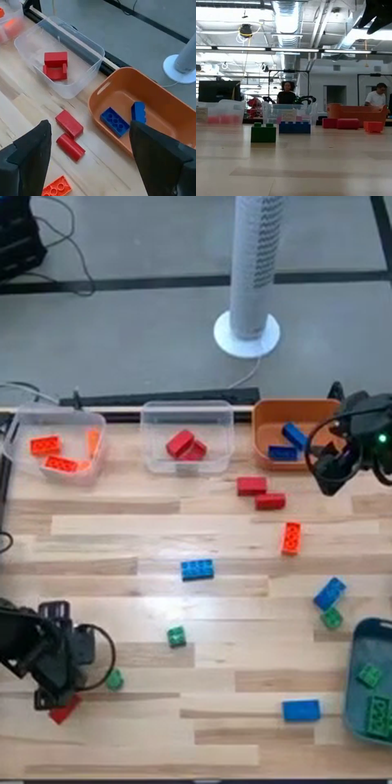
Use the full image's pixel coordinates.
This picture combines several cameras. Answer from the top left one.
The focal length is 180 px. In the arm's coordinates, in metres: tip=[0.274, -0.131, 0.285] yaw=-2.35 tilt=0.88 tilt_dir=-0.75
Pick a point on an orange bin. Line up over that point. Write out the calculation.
Orange bin: pixel (152, 117)
Going straight down, the gripper lands at: (83, 179)
Offset right in the picture ≈ 0.163 m
Offset up in the picture ≈ 0.131 m
Picture right, in the arm's axes = (cos(yaw), sin(yaw)) = (cos(-2.35), sin(-2.35)) = (-0.703, -0.711)
Picture up, in the arm's axes = (-sin(yaw), cos(yaw)) = (0.711, -0.703)
Move = offset right × picture right + offset up × picture up = 0.163 × (-0.703, -0.711) + 0.131 × (0.711, -0.703) = (-0.021, -0.208) m
Goal = tip + move = (0.274, -0.131) + (-0.021, -0.208) = (0.253, -0.339) m
Distance to move = √((-0.021)² + (-0.208)²) = 0.209 m
Lined up to begin with (within 0.02 m)? 0.209 ≥ 0.02, so no
